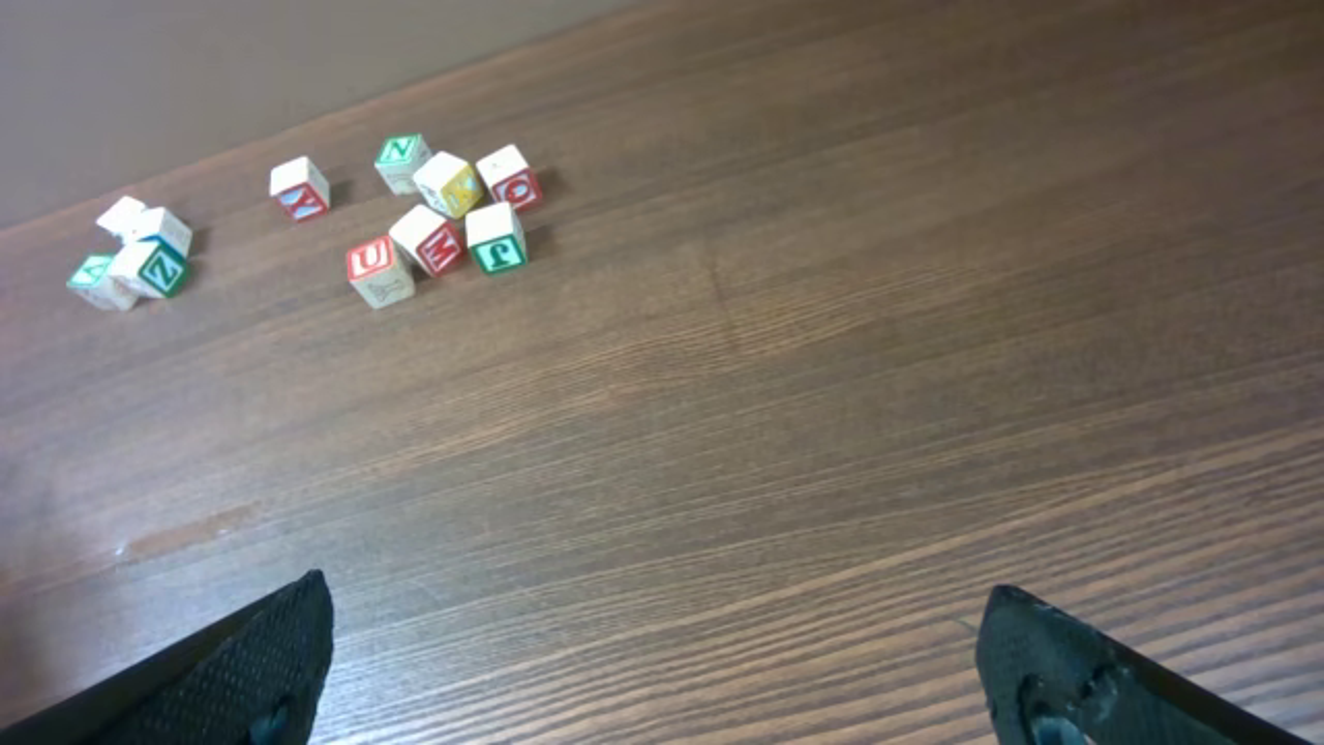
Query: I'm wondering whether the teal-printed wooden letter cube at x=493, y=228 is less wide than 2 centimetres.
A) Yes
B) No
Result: B) No
